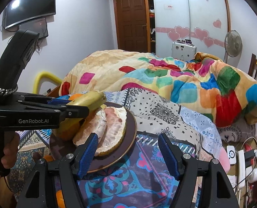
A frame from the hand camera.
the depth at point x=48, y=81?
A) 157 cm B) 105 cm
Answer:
B
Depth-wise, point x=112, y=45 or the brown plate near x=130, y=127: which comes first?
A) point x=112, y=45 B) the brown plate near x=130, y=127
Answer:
B
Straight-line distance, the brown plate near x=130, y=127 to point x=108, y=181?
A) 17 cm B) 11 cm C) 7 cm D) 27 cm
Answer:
B
